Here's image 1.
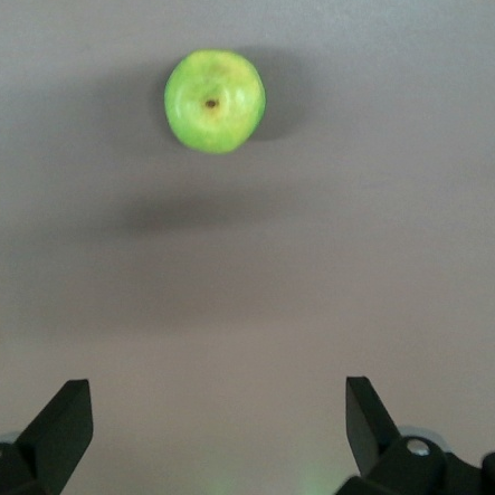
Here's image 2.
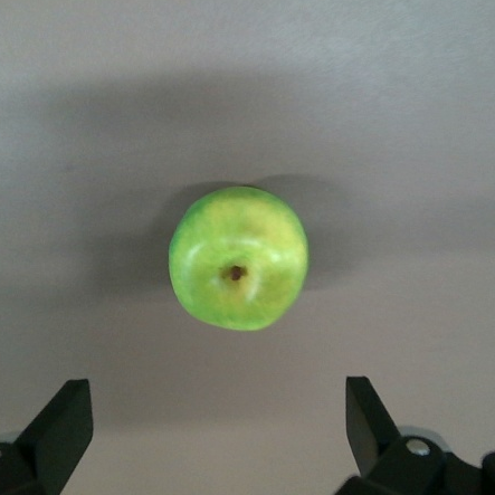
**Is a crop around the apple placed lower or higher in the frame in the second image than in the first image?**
Lower.

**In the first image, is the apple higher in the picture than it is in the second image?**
Yes.

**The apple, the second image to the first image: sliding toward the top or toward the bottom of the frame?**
Toward the top.

